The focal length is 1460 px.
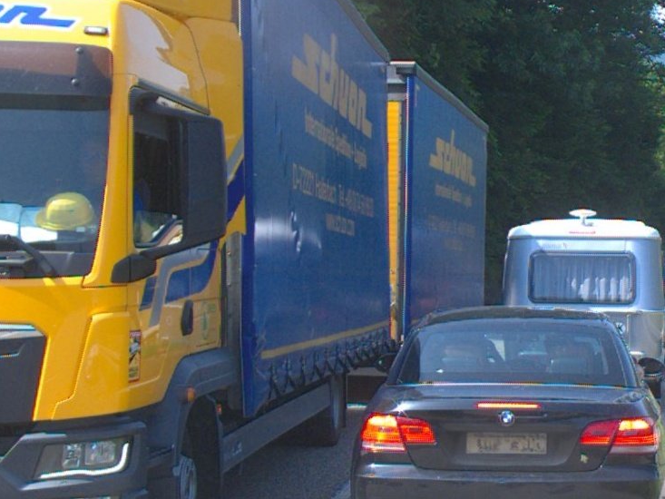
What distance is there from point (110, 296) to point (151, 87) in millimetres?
1110

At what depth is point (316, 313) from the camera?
38.5ft

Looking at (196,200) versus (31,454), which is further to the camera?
(196,200)

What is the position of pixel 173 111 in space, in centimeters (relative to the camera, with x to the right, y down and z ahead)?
(-84, -70, 807)

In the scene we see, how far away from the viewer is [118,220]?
7840mm

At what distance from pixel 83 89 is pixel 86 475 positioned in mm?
1896

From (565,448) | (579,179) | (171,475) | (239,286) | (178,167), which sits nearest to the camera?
(565,448)

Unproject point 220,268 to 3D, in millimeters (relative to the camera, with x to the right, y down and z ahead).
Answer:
(-681, 111, 9249)

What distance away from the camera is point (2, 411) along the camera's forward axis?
7.67m

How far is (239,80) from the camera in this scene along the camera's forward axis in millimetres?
9768

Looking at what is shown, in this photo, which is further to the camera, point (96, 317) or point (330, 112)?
point (330, 112)

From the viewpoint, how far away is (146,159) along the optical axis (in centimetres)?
785

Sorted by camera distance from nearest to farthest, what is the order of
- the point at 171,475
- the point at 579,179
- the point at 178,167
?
the point at 171,475
the point at 178,167
the point at 579,179

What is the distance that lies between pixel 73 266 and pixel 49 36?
4.19 feet

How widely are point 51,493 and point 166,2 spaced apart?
302 cm

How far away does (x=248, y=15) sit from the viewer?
9.97 meters

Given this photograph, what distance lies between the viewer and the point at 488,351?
849 cm

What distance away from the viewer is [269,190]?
10020mm

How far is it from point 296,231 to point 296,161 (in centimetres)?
49

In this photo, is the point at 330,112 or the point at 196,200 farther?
the point at 330,112

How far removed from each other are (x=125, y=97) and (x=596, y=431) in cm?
292

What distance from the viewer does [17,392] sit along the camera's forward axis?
25.5 feet

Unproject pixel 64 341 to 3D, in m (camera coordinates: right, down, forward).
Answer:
(-1.34, 0.45, 7.69)
